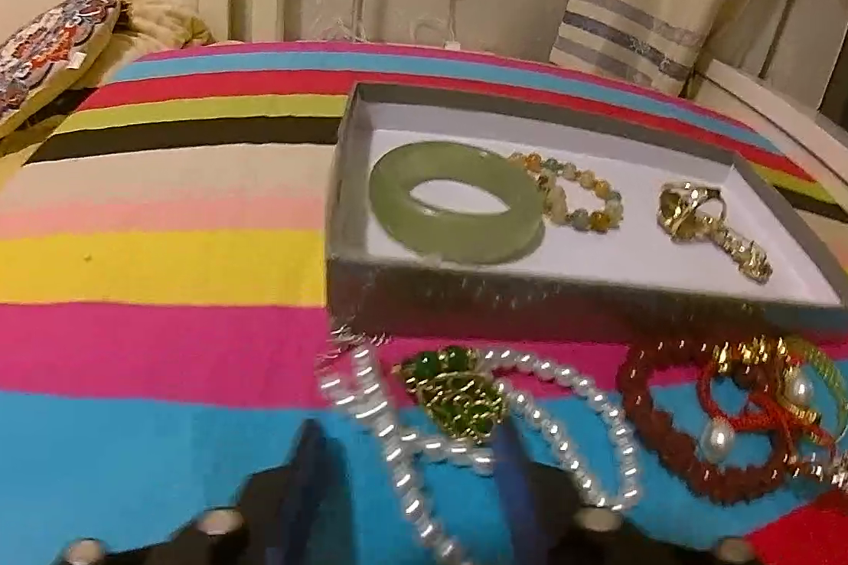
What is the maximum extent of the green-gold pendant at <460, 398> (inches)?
1.3 in

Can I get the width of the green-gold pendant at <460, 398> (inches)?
0.8 in

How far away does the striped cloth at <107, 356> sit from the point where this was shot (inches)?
5.6 in

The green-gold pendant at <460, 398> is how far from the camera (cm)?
14.1 cm

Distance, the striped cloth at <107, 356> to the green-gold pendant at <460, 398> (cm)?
12.3 cm

